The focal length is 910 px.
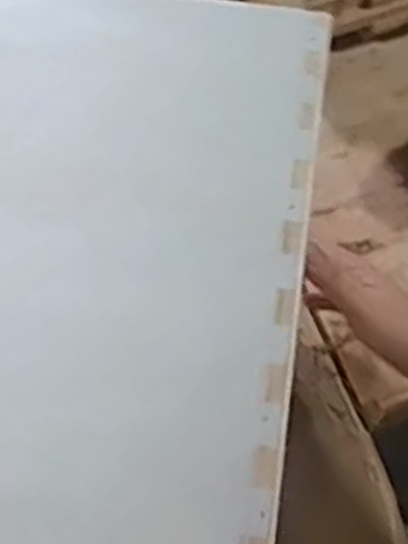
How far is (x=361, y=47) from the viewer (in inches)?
32.85

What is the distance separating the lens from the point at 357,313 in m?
0.549

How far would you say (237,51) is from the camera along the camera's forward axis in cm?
41.1

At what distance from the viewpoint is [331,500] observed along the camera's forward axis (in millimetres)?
623

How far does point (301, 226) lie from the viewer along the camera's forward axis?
0.351 m

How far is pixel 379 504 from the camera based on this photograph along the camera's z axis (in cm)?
62.9

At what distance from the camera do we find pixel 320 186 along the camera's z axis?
75.1cm
